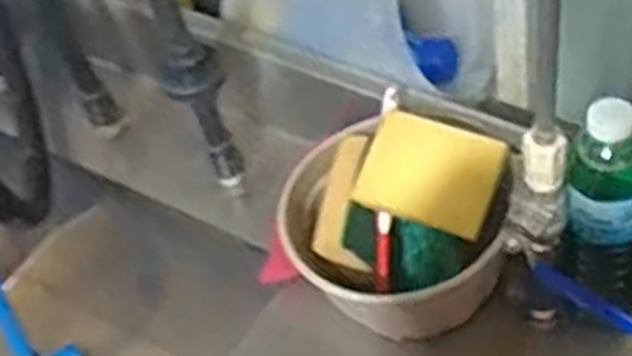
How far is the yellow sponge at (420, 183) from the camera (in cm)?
76.9
